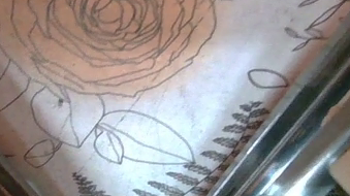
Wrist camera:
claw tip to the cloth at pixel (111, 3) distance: 4.9 cm.
